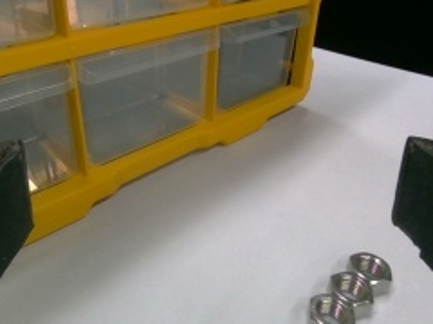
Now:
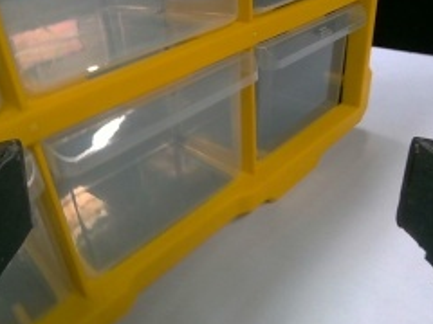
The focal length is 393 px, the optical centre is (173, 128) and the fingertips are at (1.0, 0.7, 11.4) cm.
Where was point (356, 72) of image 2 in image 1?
[301, 61]
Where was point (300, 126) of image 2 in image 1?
[253, 96]
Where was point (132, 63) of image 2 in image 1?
[137, 22]
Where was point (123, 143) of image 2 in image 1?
[126, 70]
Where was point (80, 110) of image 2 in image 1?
[102, 44]
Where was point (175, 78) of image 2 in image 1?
[163, 36]
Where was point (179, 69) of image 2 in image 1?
[166, 31]
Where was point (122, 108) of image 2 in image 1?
[128, 49]
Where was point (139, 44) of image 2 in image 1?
[141, 11]
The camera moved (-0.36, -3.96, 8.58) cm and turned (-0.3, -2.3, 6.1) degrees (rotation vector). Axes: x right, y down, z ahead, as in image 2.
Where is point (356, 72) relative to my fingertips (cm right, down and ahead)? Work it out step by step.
Match in image 1: (301, 61)
Lens distortion: small
With the camera's turn undone = (301, 61) rotated by (0.3, 2.3, -6.1) degrees = (311, 44)
Disparity in x = 311 - 356 = -45 px
Pixels from centre = 311 - 173 = 138 px
Depth = (focal length × move right - pixels from centre × move ahead) / disparity = (393 × (-0.36) - 138 × 8.58) / (-45) = (-141.48 - 1184.04) / (-45) = -1325.52 / (-45) = 29.5 cm
Right of the camera = (x - centre x) × depth / focal length = (356 - 173) × 29.5 / 393 = 13.7 cm
Down from the camera = (y - centre y) × depth / focal length = (72 - 128) × 29.5 / 393 = -4.2 cm
Offset = (right, down, depth) - fingertips = (13.7, -4.2, 29.5) - (1.0, 0.7, 11.4) = (12.7, -4.9, 18.1) cm
Would the fingertips close on that exact spot? no
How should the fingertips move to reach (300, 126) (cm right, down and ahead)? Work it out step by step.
Match in image 1: (253, 96)
Lens distortion: small
With the camera's turn undone = (253, 96) rotated by (0.3, 2.3, -6.1) degrees = (266, 84)
Disparity in y = 84 - 126 = -42 px
Pixels from centre = 84 - 128 = -44 px
Depth = (focal length × move down - pixels from centre × move ahead) / disparity = (393 × (-3.96) - (-44) × 8.58) / (-42) = (-1556.28 - (-377.52)) / (-42) = -1178.76 / (-42) = 28.1 cm
Right of the camera = (x - centre x) × depth / focal length = (300 - 173) × 28.1 / 393 = 9.1 cm
Down from the camera = (y - centre y) × depth / focal length = (126 - 128) × 28.1 / 393 = -0.1 cm
Offset = (right, down, depth) - fingertips = (9.1, -0.1, 28.1) - (1.0, 0.7, 11.4) = (8.1, -0.8, 16.7) cm
Would the fingertips close on that exact spot? no
